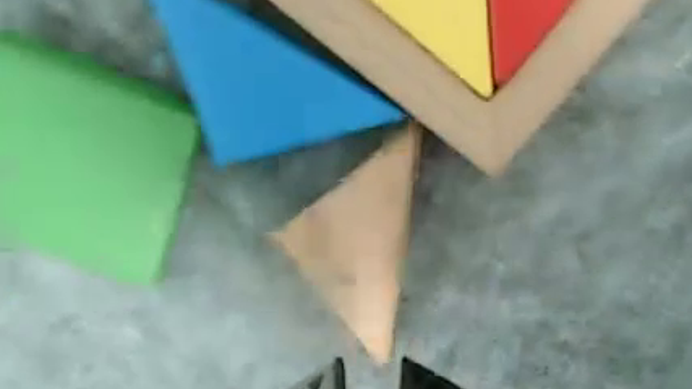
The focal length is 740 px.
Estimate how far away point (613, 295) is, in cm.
14.1
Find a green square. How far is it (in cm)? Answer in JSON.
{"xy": [75, 158], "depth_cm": 12.1}
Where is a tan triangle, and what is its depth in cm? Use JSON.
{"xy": [357, 240], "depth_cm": 13.2}
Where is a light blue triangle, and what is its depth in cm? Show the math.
Location: (248, 81)
Edges: (210, 149), (280, 32)
Size in pixels = sqrt((280 - 210)**2 + (149 - 32)**2) = 136 px
True size ~ 2.2 cm
Distance = focal length * true size / size in pixels = 740 * 2.2 / 136 = 12.0 cm
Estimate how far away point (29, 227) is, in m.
0.126
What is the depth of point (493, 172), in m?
0.121
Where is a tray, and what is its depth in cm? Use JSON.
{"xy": [563, 59], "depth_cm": 11.4}
